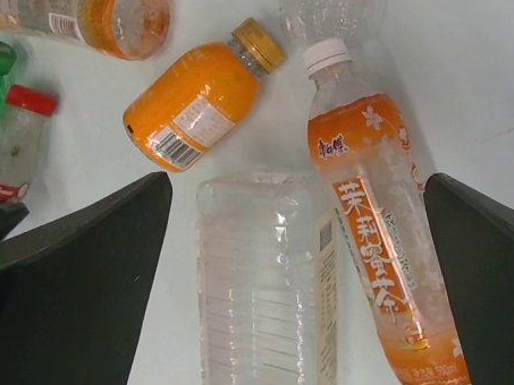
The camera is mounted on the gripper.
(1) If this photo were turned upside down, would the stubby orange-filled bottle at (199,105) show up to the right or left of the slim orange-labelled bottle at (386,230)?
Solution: right
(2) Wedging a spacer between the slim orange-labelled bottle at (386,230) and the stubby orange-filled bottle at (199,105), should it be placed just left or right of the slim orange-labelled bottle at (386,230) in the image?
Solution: left
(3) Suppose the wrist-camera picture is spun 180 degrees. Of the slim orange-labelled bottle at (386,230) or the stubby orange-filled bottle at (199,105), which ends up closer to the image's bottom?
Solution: the stubby orange-filled bottle
